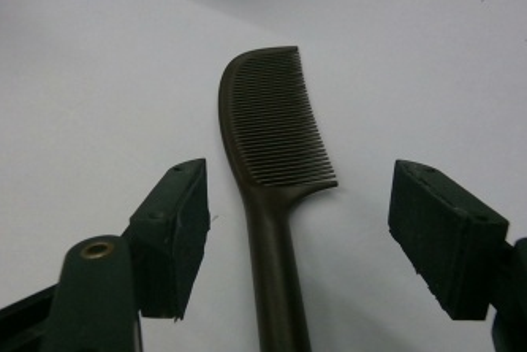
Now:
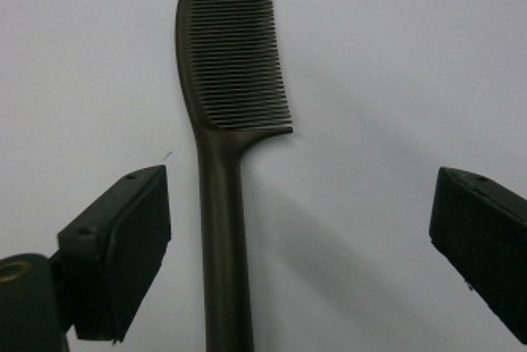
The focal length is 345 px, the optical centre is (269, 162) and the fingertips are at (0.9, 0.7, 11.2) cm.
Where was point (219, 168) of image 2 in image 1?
[267, 222]
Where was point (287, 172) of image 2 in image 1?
[337, 225]
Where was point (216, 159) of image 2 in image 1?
[263, 214]
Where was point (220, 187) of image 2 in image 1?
[270, 241]
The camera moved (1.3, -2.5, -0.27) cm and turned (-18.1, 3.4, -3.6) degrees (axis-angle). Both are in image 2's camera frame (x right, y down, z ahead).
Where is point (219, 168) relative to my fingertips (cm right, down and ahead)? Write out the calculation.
Match in image 1: (267, 222)
Lens distortion: small
Corrected for the turn = (267, 222) rotated by (18.1, -3.4, 3.6) degrees = (246, 111)
Disparity in y = 111 - 168 = -57 px
Pixels from centre = 111 - 162 = -51 px
Depth = (focal length × move down - pixels from centre × move ahead) / disparity = (345 × (-2.5) - (-51) × (-0.27)) / (-57) = (-862.5 - 13.77) / (-57) = -876.27 / (-57) = 15.4 cm
Right of the camera = (x - centre x) × depth / focal length = (219 - 269) × 15.4 / 345 = -2.2 cm
Down from the camera = (y - centre y) × depth / focal length = (168 - 162) × 15.4 / 345 = 0.3 cm
From the fingertips = (right, down, depth) - fingertips = (-2.2, 0.3, 15.4) - (0.9, 0.7, 11.2) = (-3.1, -0.4, 4.2) cm
If I closed now, would that point be between the fingertips? no
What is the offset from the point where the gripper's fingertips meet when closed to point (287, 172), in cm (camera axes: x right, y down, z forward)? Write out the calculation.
Match in image 1: (337, 225)
Lens distortion: small
Corrected for the turn = (337, 225) rotated by (18.1, -3.4, 3.6) degrees = (315, 118)
Disparity in y = 118 - 172 = -54 px
Pixels from centre = 118 - 162 = -44 px
Depth = (focal length × move down - pixels from centre × move ahead) / disparity = (345 × (-2.5) - (-44) × (-0.27)) / (-54) = (-862.5 - 11.88) / (-54) = -874.38 / (-54) = 16.2 cm
Right of the camera = (x - centre x) × depth / focal length = (287 - 269) × 16.2 / 345 = 0.8 cm
Down from the camera = (y - centre y) × depth / focal length = (172 - 162) × 16.2 / 345 = 0.5 cm
From the fingertips = (right, down, depth) - fingertips = (0.8, 0.5, 16.2) - (0.9, 0.7, 11.2) = (-0.1, -0.2, 5.0) cm
If I closed now, would that point be between the fingertips? no
